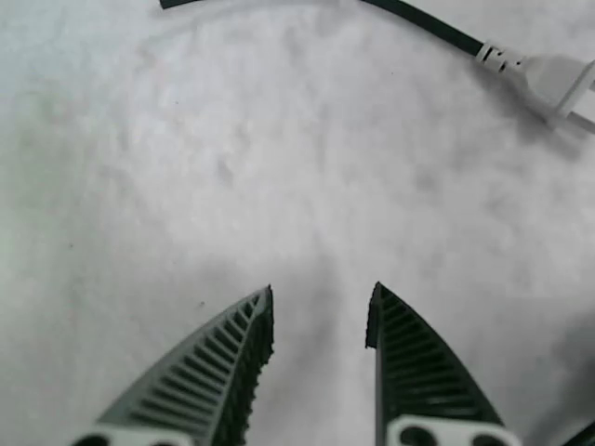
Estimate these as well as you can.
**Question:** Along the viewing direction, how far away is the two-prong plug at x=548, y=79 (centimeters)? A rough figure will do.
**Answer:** It's about 13 cm away.

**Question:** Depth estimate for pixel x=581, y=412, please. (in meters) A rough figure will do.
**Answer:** The camera is 0.12 m from pixel x=581, y=412.

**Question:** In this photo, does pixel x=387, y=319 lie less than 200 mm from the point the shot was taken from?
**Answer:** yes

